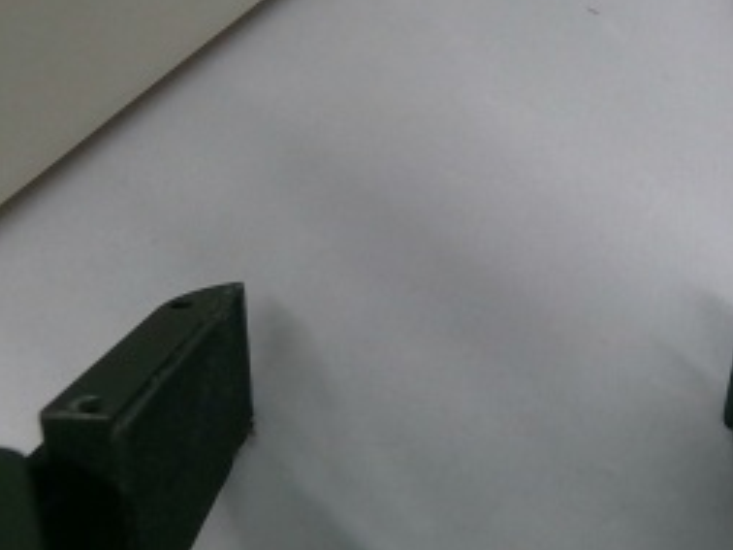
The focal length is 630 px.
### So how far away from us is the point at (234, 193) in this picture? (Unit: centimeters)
11.5 centimeters.

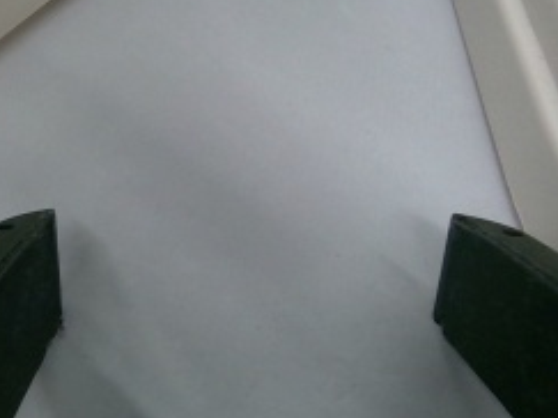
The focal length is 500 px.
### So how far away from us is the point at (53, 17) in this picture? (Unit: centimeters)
13.7 centimeters.

